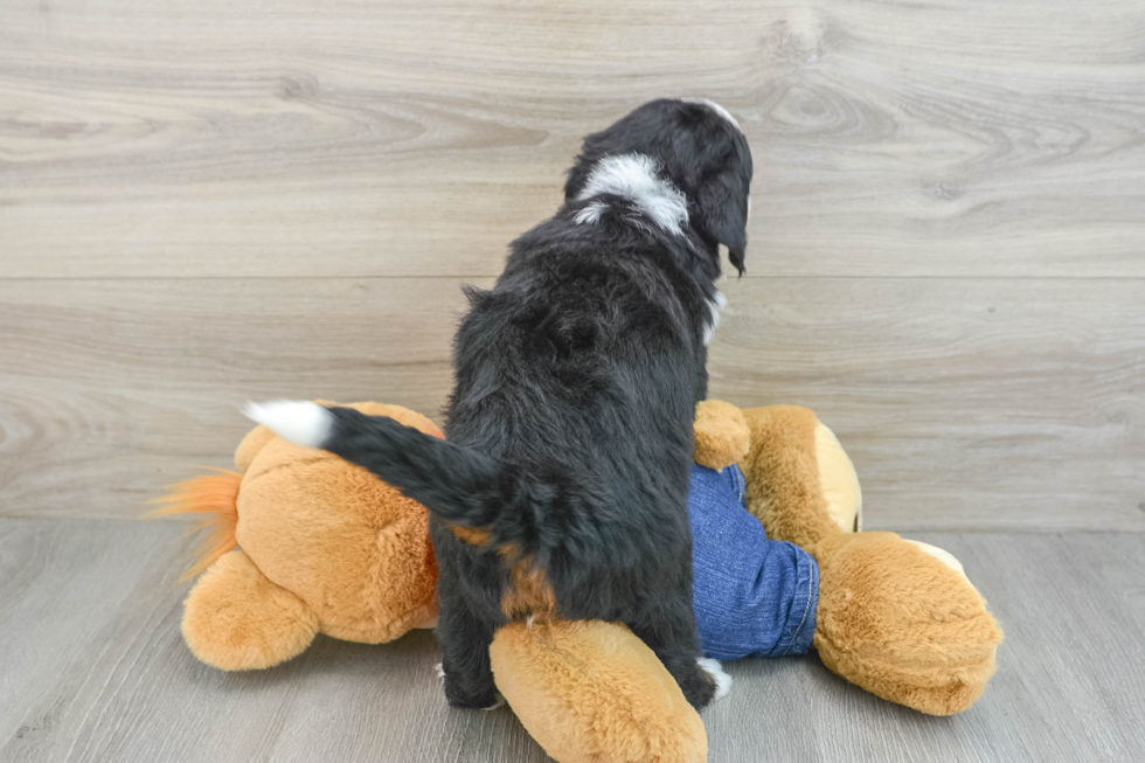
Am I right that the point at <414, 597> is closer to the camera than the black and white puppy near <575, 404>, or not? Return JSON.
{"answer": false}
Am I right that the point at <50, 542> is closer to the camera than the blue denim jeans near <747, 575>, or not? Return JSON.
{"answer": false}
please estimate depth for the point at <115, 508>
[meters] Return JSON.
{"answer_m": 0.833}
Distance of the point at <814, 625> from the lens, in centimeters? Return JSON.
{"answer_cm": 63.9}
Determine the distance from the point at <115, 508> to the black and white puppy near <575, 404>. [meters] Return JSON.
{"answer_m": 0.492}
